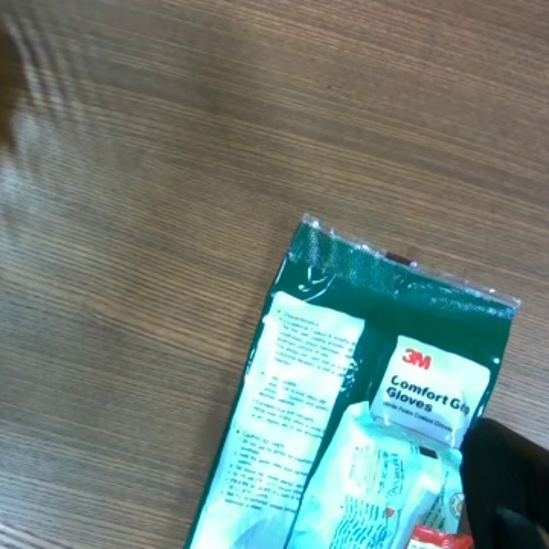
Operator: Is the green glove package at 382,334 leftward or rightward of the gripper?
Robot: Right
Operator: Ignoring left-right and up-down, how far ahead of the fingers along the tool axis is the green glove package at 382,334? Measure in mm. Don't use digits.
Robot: One hundred sixty-one millimetres
